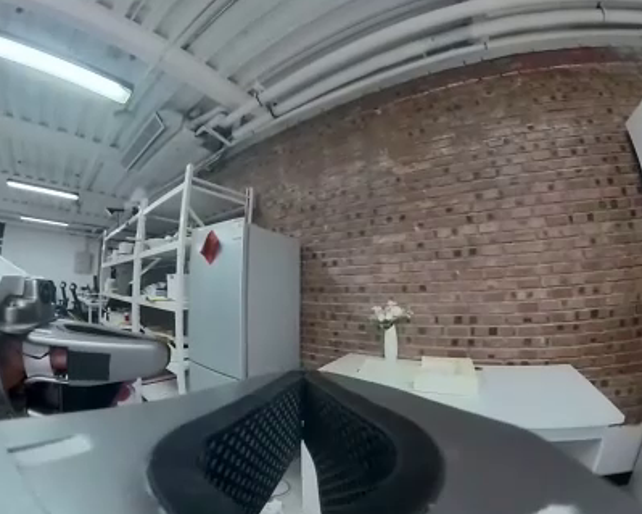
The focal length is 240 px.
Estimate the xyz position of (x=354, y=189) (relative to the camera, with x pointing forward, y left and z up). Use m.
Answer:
(1.576, -0.225, 0.448)

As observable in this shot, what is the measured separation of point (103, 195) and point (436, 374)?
5467 millimetres

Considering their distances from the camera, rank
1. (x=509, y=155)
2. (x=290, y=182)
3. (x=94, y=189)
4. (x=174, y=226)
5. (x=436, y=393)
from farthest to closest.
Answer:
1. (x=94, y=189)
2. (x=174, y=226)
3. (x=290, y=182)
4. (x=509, y=155)
5. (x=436, y=393)

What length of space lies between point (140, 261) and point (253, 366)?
5.172 ft

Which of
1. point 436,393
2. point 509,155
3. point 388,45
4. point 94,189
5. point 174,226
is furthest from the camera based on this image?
point 94,189

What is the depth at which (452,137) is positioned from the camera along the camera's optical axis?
1.272 meters

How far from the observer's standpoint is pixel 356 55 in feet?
4.055

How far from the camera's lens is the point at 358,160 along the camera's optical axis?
62.28 inches

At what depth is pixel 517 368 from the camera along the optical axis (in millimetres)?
956

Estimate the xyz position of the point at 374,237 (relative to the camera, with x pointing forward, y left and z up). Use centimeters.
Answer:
(147.2, -32.5, 11.8)

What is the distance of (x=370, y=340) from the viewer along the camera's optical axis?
4.614 feet

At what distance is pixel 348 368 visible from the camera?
1.182 m

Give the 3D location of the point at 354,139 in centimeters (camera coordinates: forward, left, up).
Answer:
(161.5, -24.2, 82.7)

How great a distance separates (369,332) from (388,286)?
0.305m

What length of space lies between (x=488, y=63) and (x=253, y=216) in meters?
2.101

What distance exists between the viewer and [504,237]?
3.600 ft

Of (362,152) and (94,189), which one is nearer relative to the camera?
(362,152)

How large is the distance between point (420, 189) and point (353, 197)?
43.3 cm

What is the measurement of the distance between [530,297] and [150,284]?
296.0cm

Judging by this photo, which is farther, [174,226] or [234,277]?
[174,226]

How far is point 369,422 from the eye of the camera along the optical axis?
0.230 feet

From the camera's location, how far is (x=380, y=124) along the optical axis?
1523 millimetres

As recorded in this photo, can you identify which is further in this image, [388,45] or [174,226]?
[174,226]
